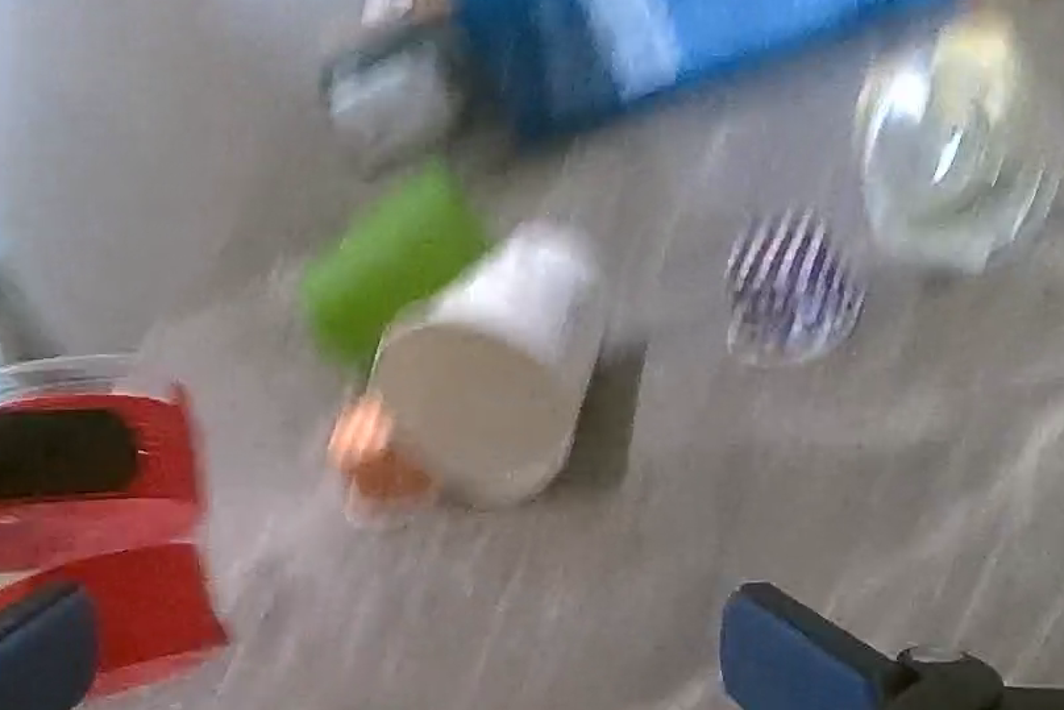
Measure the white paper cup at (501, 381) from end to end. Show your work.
Actual span ≈ 8.5 cm
Endpoints: (406, 454), (602, 305)
Apparent span = √((602 - 406)² + (454 - 305)²) = 246 px
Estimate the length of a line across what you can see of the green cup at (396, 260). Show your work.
Actual span ≈ 8.9 cm
Endpoints: (315, 341), (463, 194)
Apparent span = √((463 - 315)² + (341 - 194)²) = 209 px
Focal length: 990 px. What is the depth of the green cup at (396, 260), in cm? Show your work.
Distance = focal length · actual span / apparent span = 990 · 8.9 / 209 = 42.2 cm
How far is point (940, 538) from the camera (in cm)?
22.4
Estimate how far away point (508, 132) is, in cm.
58.9
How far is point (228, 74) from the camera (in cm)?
82.5
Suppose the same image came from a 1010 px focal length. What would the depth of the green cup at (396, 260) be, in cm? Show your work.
Distance = focal length · actual span / apparent span = 1010 · 8.9 / 209 = 43.0 cm
